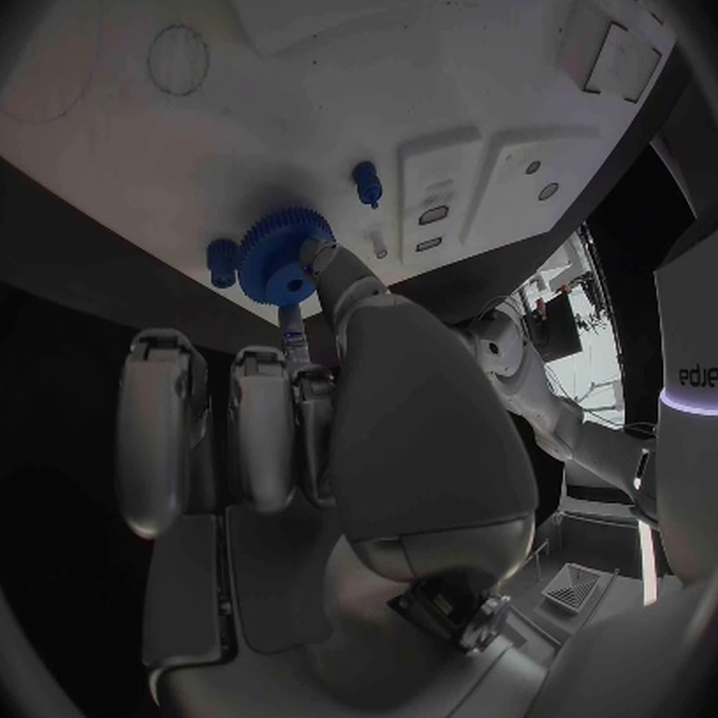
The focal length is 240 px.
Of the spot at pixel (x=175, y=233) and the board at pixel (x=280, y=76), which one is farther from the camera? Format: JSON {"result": "spot at pixel (x=175, y=233)"}
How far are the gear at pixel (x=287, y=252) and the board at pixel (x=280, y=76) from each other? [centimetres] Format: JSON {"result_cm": 8.3}
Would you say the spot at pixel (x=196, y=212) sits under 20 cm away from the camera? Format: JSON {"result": true}
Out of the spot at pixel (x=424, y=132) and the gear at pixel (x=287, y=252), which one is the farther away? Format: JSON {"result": "gear at pixel (x=287, y=252)"}
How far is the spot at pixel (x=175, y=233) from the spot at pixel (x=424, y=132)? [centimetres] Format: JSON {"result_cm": 15.0}
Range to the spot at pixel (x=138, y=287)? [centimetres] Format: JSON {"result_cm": 12.9}
